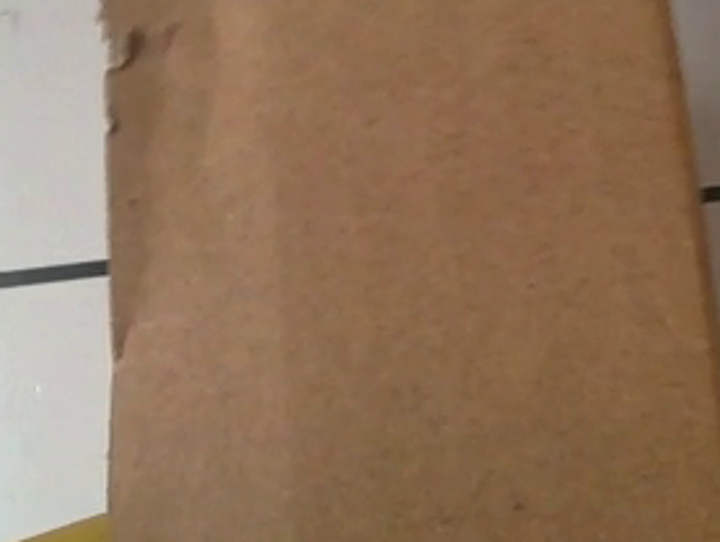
| depth reading for the upright cardboard panel at (423, 206) | 7.8cm |
| the spot at (192, 213) distance from lens | 8.0cm |
| the spot at (135, 213) depth | 8.0cm |
